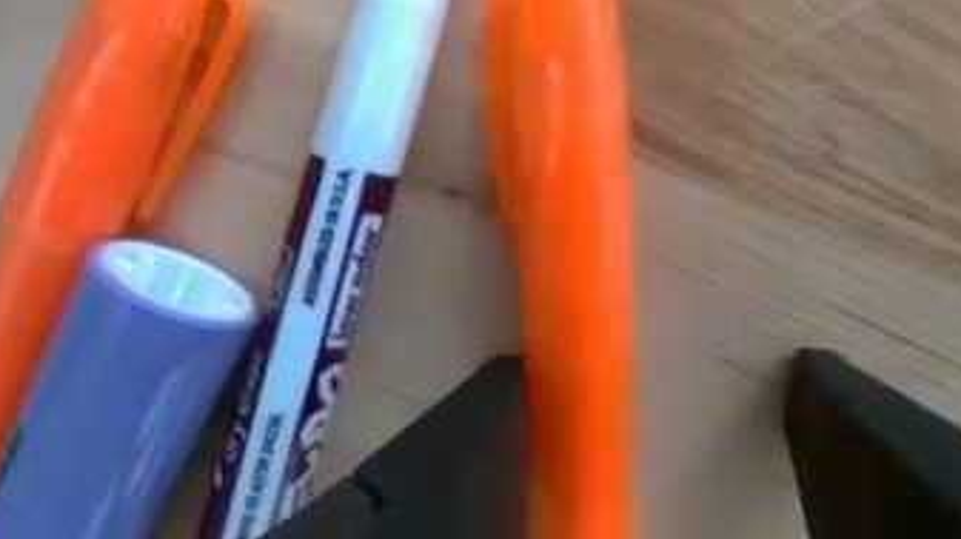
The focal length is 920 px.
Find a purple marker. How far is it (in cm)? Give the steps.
Position in the image: (155, 329)
Edge pixels: (26, 403), (177, 471)
Size in pixels = sqrt((177 - 26)**2 + (471 - 403)**2) = 166 px
Physical size ~ 1.6 cm
Depth = focal length * physical size / size in pixels = 920 * 1.6 / 166 = 8.9 cm
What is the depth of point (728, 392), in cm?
9.6
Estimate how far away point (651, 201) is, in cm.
9.3
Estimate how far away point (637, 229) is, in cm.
9.3
